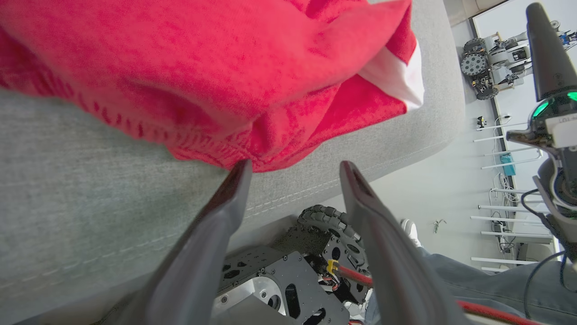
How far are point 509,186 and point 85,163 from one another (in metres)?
3.635

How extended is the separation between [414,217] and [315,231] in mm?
765

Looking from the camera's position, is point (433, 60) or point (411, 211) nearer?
point (433, 60)

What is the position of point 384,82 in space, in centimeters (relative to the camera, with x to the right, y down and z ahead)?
(5.5, -4.2, 12.6)

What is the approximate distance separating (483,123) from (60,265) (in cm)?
294.4

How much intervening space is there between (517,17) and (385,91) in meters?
3.885

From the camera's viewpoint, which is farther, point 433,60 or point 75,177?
point 433,60

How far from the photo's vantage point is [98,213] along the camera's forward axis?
0.085 metres

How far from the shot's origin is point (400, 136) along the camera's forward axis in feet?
0.825

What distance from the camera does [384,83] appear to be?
12.6cm

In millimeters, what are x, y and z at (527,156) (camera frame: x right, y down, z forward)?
(2725, 9, 2371)

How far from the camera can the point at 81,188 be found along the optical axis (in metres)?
0.080

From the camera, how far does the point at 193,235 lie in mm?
66

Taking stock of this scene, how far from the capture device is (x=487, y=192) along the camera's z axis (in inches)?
77.00

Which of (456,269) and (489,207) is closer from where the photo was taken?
(456,269)

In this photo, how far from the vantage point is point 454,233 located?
128.8cm

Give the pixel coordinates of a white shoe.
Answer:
(409, 228)

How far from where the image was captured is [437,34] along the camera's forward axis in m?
0.355
